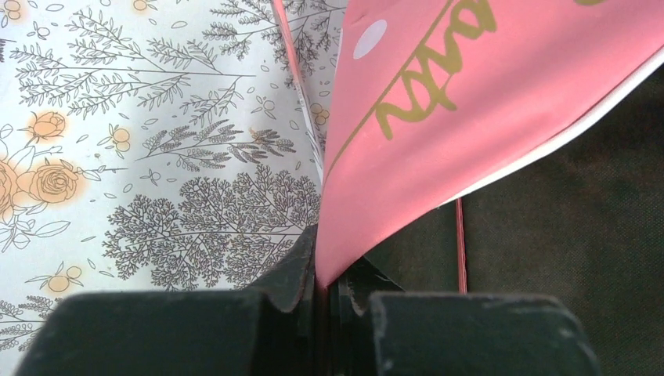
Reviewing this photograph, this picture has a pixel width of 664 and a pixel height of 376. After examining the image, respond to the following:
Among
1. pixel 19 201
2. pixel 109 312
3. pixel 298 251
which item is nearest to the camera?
pixel 109 312

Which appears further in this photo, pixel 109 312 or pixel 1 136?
pixel 1 136

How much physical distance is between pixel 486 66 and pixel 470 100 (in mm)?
11

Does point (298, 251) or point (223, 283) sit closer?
point (298, 251)

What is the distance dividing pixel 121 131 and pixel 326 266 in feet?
0.697

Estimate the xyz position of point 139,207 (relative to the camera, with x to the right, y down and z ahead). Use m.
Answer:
(-0.136, 0.011, 0.235)

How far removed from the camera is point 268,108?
0.260m

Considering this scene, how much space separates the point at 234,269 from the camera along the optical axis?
0.808 feet

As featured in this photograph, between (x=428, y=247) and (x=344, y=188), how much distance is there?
0.157 metres

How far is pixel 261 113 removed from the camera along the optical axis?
0.258m

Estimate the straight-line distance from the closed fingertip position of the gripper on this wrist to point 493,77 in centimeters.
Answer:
8.8

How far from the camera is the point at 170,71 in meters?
0.245

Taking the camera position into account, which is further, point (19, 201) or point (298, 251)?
point (19, 201)

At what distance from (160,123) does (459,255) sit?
234 millimetres

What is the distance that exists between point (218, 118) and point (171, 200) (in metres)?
0.068

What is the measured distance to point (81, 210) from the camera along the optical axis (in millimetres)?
226

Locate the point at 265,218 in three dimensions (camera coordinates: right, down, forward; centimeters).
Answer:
(-5.1, 2.1, 25.4)

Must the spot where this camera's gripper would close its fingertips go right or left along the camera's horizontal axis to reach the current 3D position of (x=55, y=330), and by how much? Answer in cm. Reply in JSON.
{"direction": "left", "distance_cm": 2.5}

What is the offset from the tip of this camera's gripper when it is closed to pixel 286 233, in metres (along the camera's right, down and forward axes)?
(-0.034, 0.013, 0.107)

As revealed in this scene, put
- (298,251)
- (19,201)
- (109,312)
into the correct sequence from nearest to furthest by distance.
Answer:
(109,312), (298,251), (19,201)

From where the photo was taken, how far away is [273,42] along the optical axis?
0.264m

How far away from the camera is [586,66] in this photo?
9.1 cm

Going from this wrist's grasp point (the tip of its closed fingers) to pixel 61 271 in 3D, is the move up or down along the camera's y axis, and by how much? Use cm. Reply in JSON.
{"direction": "down", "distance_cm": 3.4}

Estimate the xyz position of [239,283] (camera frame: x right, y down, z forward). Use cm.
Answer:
(-6.9, 6.7, 24.6)

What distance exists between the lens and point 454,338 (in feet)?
0.103

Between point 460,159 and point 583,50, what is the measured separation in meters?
0.045

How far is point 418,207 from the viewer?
0.097m
